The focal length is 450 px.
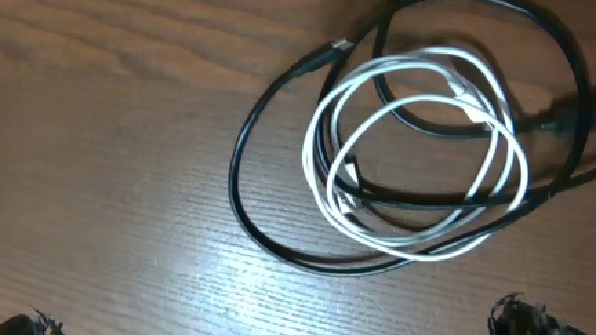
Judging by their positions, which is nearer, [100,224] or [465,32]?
[465,32]

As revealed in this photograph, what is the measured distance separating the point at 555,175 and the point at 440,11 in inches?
3.84

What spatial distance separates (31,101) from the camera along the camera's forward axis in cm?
26.5

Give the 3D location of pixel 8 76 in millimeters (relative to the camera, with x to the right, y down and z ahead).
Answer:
(-180, -57, 264)

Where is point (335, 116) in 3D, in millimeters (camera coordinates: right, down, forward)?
(19, -26, 235)

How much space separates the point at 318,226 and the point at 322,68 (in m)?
0.086

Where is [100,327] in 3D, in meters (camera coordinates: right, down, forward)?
(-0.134, 0.108, 0.286)

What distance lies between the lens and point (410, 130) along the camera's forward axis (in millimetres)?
236

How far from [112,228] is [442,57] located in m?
0.213

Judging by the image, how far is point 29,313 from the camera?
0.293 meters

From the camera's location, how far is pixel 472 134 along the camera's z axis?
0.229 meters

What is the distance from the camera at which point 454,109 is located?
0.758 feet

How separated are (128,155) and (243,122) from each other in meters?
0.074

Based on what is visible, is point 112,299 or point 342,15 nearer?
point 342,15

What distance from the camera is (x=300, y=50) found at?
0.237 meters

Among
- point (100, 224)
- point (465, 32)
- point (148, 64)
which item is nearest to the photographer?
point (465, 32)

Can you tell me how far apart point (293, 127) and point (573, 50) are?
0.134 m

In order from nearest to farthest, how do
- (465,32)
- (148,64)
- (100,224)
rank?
(465,32) → (148,64) → (100,224)

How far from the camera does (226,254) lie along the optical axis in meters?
0.263

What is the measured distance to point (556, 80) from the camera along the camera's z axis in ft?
0.730

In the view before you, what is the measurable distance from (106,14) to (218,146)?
9.9cm

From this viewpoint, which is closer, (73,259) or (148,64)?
(148,64)

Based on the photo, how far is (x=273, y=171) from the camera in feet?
0.820
